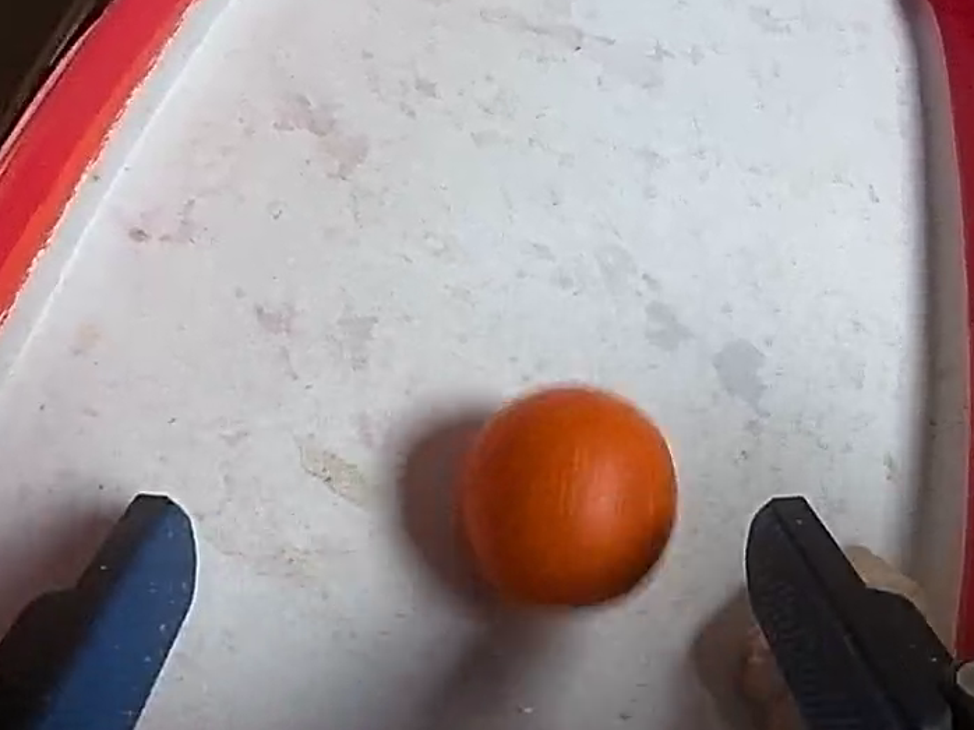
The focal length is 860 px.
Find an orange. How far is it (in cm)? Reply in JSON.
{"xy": [568, 498], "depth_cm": 11.0}
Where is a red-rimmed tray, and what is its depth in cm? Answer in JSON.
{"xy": [956, 3], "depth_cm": 24.5}
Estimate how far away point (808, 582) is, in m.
0.087
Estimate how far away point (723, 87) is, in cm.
21.1
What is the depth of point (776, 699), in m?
0.143
